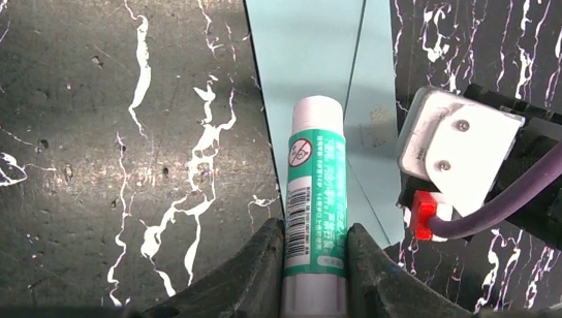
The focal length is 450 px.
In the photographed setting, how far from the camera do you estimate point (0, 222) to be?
236 millimetres

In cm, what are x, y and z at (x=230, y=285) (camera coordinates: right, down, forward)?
(-1.0, 2.5, 9.0)

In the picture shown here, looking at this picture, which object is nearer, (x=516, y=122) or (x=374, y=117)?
(x=516, y=122)

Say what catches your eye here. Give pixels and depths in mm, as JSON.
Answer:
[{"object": "glue stick", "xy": [315, 197], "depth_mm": 132}]

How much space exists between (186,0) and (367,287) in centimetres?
21.0

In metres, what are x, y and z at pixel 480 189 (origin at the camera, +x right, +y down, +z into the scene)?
(0.090, 0.014, 0.193)

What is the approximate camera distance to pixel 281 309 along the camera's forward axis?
121 mm

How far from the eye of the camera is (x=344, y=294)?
12.1 centimetres

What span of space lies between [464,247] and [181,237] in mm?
298

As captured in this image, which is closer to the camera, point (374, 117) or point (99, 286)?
point (99, 286)

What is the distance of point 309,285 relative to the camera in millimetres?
119

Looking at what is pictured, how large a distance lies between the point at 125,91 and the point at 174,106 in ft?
0.090

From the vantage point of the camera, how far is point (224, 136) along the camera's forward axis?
28.3 cm

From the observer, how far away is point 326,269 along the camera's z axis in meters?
0.121

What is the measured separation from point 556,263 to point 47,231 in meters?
0.590

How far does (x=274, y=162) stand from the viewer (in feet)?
1.003

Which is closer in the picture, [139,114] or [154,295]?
[139,114]

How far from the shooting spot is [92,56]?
0.238m
